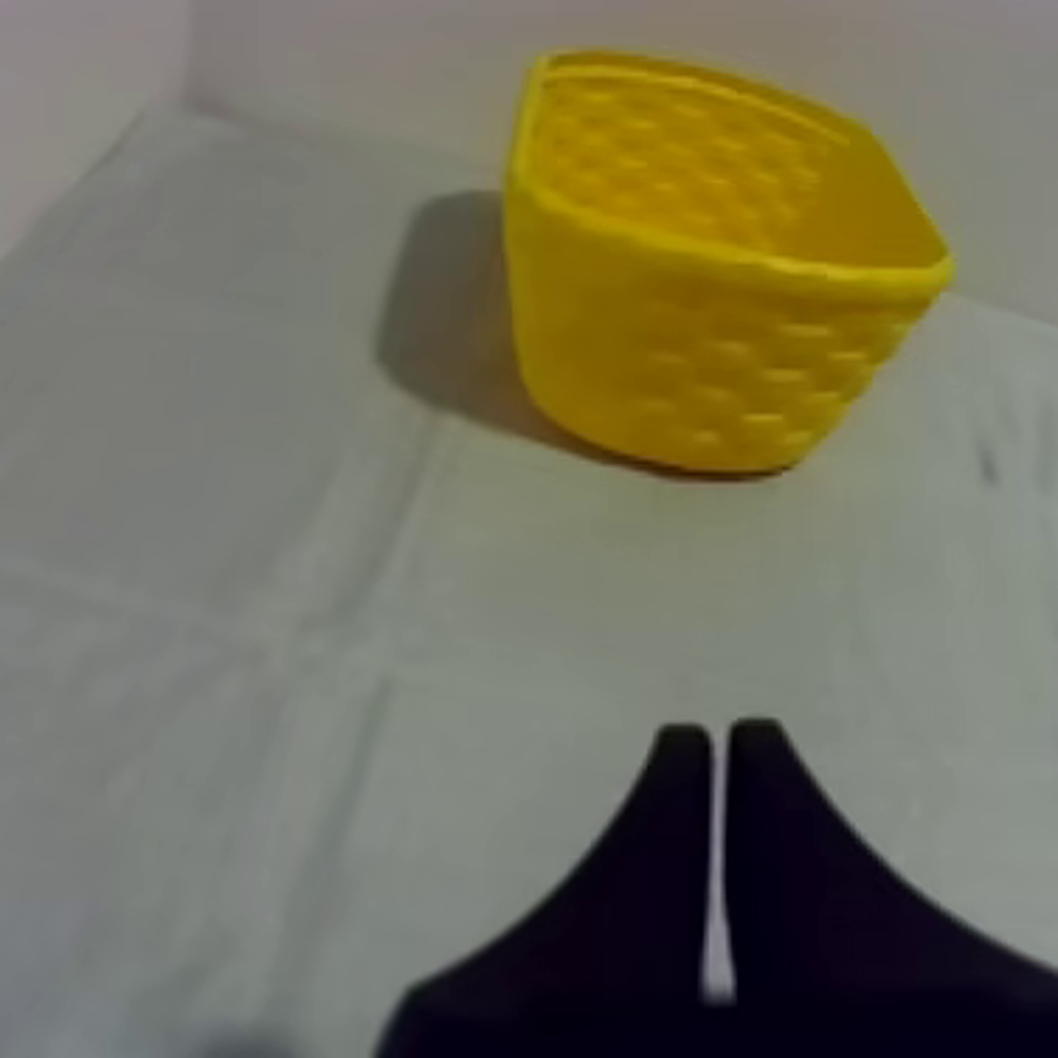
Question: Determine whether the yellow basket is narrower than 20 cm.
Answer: Yes

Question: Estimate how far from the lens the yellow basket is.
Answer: ~38.8 cm

